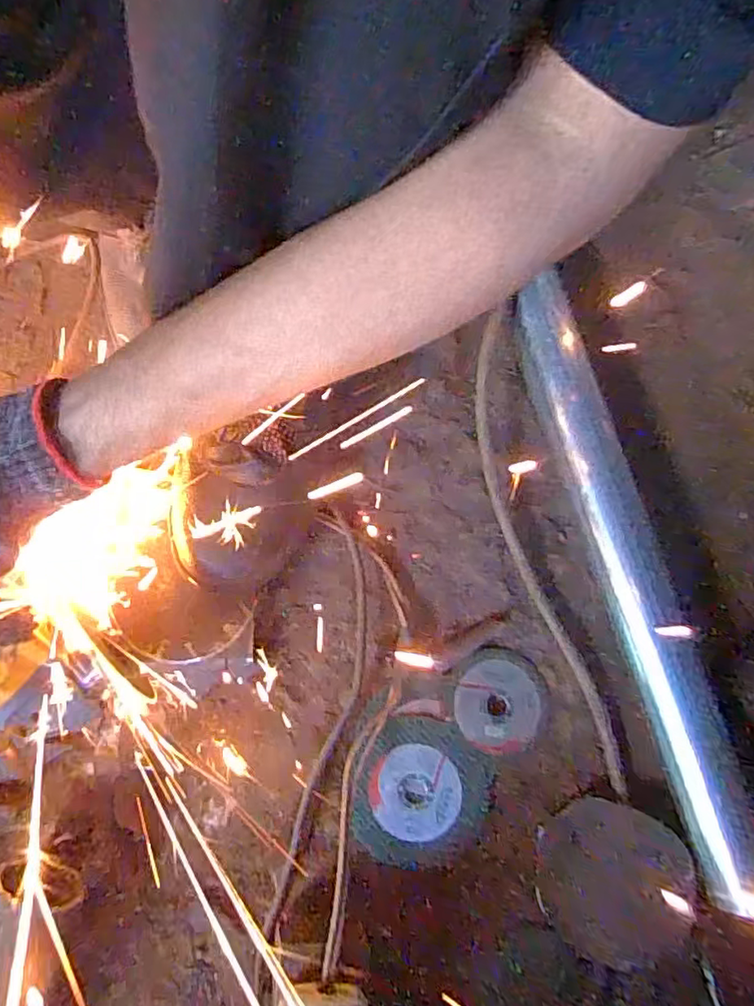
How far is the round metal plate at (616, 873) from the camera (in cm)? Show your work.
Endpoints: (618, 802), (618, 971)
Actual span ≈ 12.0 cm
Span in pixels = 971 − 802 = 169 px
Focal length ≈ 610 px
Distance = focal length × actual span / span in pixels = 610 × 12.0 / 169 = 43.3 cm
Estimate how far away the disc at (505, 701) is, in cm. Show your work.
Endpoints: (499, 647), (499, 755)
Actual span ≈ 8.2 cm
Span in pixels = 755 − 647 = 108 px
Distance = focal length × actual span / span in pixels = 610 × 8.2 / 108 = 46.3 cm
